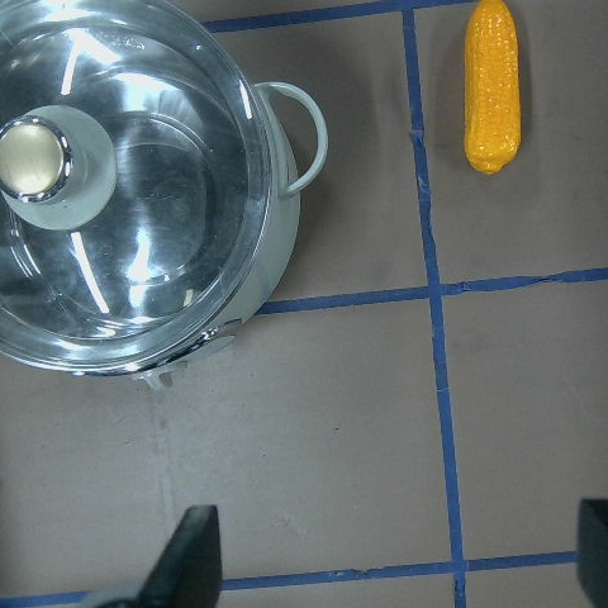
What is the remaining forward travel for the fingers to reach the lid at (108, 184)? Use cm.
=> 18.5 cm
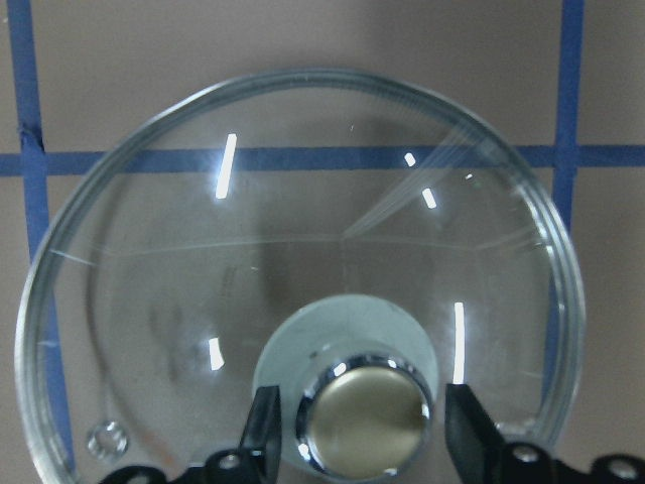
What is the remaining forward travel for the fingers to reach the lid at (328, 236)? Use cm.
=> 5.9 cm
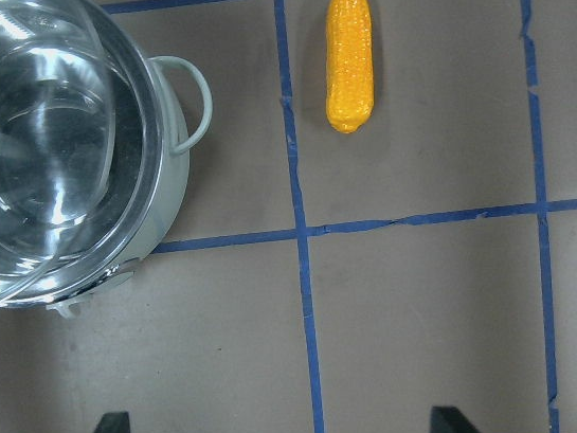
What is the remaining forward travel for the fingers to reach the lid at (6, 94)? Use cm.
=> 29.0 cm
